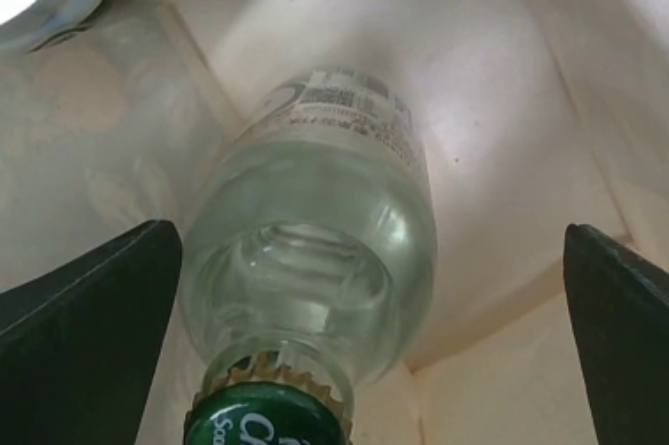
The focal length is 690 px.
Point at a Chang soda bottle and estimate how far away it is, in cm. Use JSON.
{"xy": [311, 241], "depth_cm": 14.3}
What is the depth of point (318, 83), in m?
0.23
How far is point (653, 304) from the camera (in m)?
0.10
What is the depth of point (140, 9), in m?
0.14
